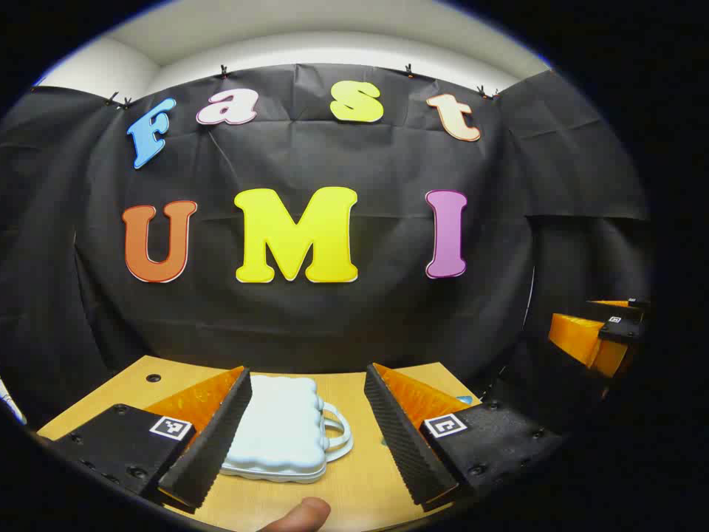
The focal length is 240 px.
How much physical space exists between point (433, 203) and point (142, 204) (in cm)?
91.4

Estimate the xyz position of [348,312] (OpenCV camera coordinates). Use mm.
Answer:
(-13, 144, 635)

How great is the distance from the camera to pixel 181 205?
51.9 centimetres

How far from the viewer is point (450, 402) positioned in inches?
3.39

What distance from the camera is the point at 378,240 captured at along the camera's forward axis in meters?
0.631

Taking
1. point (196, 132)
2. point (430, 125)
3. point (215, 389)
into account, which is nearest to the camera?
point (215, 389)

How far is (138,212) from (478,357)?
1299mm

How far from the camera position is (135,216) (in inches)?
18.84

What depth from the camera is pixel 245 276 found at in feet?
1.853

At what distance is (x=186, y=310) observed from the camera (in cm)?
53.9

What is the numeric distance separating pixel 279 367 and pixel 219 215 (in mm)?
534

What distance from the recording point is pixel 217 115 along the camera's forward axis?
51.5 cm

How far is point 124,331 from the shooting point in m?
0.479

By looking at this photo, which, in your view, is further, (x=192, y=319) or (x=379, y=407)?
(x=192, y=319)

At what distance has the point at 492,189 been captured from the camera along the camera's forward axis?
695mm

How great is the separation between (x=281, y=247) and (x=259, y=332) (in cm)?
27.7

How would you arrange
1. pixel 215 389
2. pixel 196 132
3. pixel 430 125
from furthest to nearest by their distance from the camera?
pixel 430 125, pixel 196 132, pixel 215 389

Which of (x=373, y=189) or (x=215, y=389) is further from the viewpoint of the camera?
(x=373, y=189)

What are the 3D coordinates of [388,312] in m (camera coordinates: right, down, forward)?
(0.100, 0.152, 0.660)

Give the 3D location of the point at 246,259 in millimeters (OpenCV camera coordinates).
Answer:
(-281, -19, 563)

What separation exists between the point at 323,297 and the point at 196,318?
1.261 ft

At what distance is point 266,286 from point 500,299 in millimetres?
778
